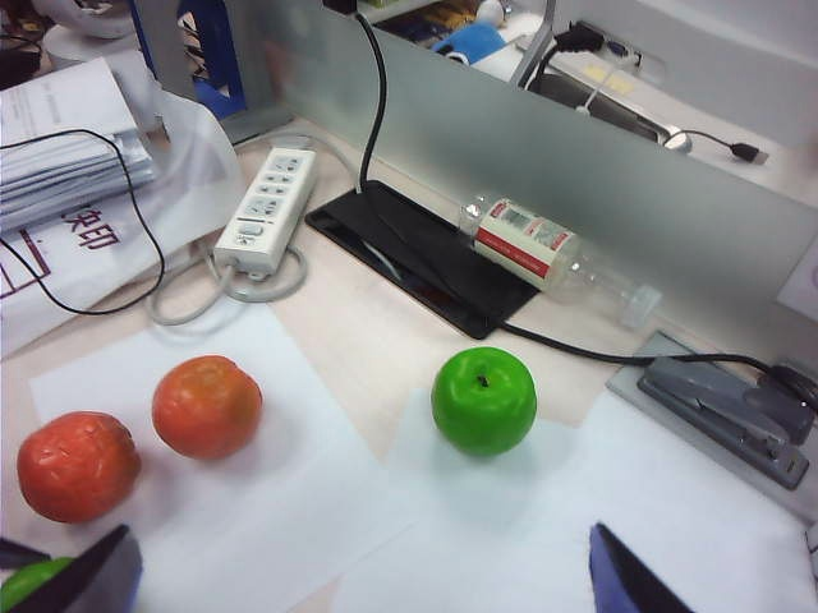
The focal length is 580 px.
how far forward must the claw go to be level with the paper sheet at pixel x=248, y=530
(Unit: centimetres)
Still 21.0 cm.
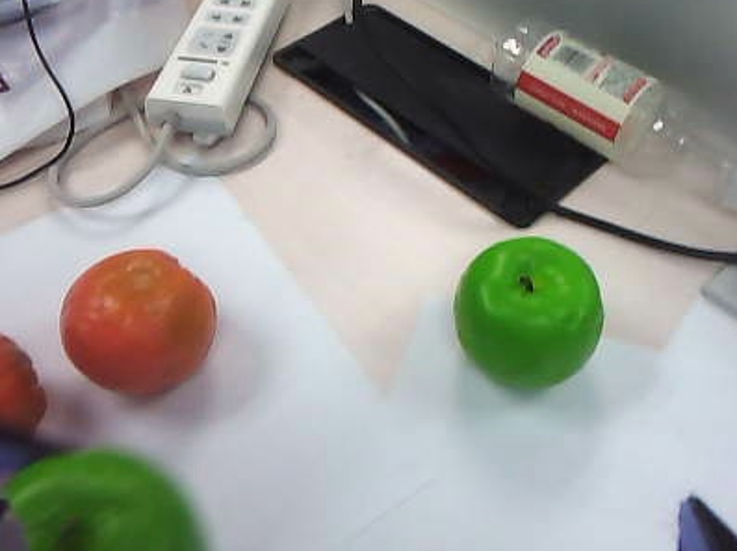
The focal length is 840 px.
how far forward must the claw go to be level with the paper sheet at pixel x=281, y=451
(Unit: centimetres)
Still 24.5 cm.
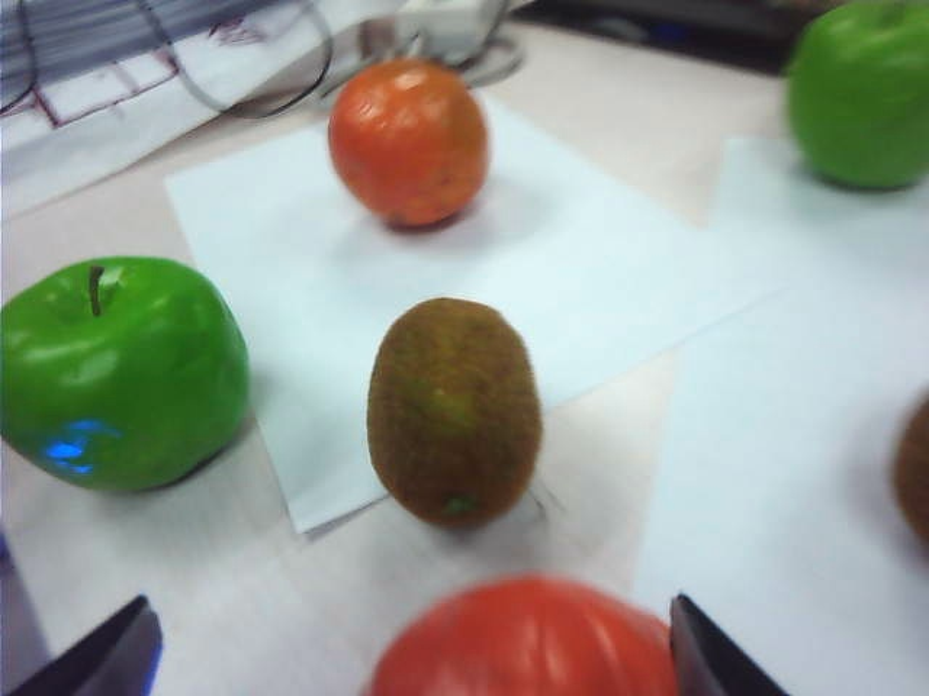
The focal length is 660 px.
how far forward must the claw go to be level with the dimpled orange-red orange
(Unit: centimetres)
Still 23.0 cm.
